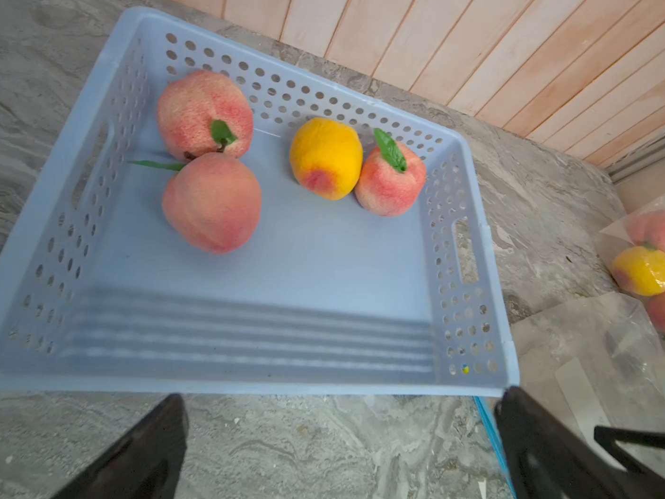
A mislabeled point sits on the orange-red peach at (212, 196) although it was supposed to mark the pink peach at (388, 190). Is the mistake an offset to the left or right?
1) left
2) right
1) left
Would it be wrong to deny that the pink peach at (388, 190) is to the right of the orange-red peach at (212, 196), from the camera's perspective?
1) yes
2) no
1) yes
